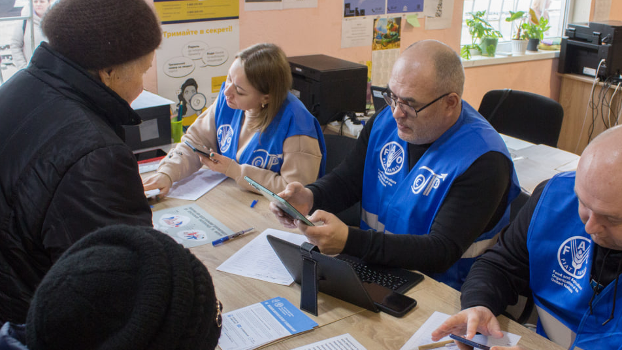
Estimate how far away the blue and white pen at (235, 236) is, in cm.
209.8
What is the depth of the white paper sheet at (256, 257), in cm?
193.1
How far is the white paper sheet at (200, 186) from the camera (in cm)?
258.0
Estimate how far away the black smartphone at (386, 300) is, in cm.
173.9
